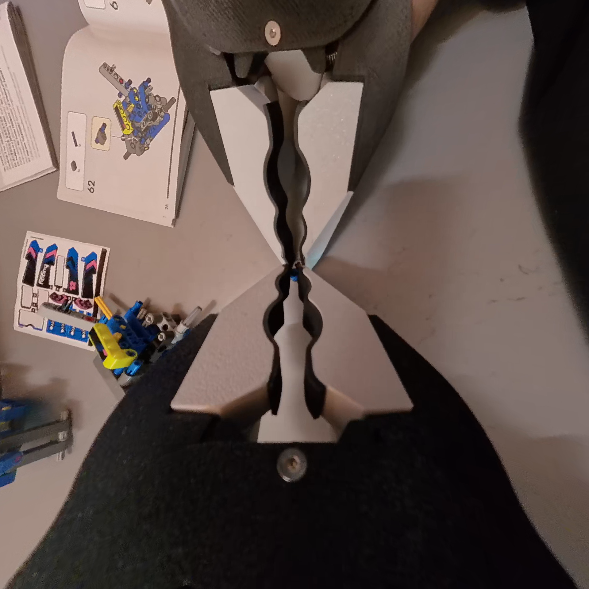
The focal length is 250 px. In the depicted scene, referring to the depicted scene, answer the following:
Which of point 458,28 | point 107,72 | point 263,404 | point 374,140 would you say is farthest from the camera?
point 107,72

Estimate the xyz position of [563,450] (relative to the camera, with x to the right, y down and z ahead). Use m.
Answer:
(0.169, 0.098, 0.155)

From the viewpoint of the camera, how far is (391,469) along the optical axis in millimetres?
49

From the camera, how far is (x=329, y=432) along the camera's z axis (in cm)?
17.6

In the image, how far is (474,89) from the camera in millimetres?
156

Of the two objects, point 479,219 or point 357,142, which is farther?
point 479,219

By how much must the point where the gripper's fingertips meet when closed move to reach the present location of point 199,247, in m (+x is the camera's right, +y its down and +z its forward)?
(-0.071, -0.021, 0.033)

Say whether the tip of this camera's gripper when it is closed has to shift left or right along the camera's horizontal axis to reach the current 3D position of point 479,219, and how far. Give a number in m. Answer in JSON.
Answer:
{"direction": "right", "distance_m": 0.119}

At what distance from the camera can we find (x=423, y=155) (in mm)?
162

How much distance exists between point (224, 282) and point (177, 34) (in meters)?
0.127

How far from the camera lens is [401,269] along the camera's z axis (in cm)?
16.6

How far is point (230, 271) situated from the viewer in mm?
183

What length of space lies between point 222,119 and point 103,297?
0.169 meters

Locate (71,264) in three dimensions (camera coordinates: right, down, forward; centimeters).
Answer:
(-18.1, -2.4, 20.0)

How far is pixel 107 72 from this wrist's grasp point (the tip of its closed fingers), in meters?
0.198

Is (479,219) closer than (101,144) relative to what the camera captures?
Yes

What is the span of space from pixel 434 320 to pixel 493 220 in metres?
0.073

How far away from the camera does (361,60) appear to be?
88 millimetres

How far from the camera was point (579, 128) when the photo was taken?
5.17 inches

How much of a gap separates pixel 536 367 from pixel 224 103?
0.751 feet

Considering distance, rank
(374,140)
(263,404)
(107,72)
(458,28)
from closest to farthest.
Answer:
(263,404) → (374,140) → (458,28) → (107,72)

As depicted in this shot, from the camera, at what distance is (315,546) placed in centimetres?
4.0

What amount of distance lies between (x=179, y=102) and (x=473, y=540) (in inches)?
9.50

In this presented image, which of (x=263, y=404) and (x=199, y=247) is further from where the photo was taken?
(x=199, y=247)

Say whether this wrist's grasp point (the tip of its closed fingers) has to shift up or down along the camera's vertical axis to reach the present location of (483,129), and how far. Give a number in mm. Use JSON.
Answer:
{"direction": "up", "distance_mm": 90}

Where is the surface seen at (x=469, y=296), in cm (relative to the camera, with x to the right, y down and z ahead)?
(11.4, 0.1, 16.1)

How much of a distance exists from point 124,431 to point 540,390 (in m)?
0.220
